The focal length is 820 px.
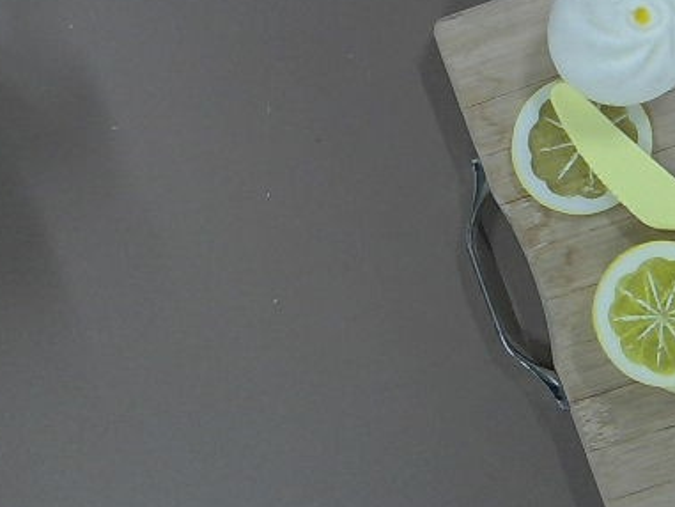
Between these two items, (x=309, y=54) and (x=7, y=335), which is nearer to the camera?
(x=309, y=54)

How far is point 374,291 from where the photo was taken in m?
0.370

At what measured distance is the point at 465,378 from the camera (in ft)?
1.208

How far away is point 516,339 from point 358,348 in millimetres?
70

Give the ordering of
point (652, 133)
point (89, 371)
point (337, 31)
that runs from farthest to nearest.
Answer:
point (89, 371), point (337, 31), point (652, 133)

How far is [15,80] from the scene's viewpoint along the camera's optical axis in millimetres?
385

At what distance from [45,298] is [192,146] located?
0.099 metres

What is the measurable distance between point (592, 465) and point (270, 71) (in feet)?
0.722

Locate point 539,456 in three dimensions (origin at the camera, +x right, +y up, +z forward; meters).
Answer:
(0.089, -0.089, 0.367)

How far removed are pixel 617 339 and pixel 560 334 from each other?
1.01 inches

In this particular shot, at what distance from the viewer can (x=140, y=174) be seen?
38.1 cm

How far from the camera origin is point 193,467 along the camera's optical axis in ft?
1.273

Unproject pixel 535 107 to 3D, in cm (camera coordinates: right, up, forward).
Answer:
(8.2, 6.1, 33.6)

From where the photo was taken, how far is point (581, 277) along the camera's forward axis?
0.342 meters

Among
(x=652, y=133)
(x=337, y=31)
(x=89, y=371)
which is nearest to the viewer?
(x=652, y=133)

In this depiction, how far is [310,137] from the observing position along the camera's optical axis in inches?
14.52

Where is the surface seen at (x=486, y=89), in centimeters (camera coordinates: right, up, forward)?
(6.3, 6.9, 34.2)

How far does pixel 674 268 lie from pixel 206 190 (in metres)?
0.203

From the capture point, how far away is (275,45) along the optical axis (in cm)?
36.8

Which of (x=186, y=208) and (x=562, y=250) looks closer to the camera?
(x=562, y=250)

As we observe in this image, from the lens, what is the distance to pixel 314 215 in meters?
0.371

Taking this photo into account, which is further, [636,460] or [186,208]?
[186,208]

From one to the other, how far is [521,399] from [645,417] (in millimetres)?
52
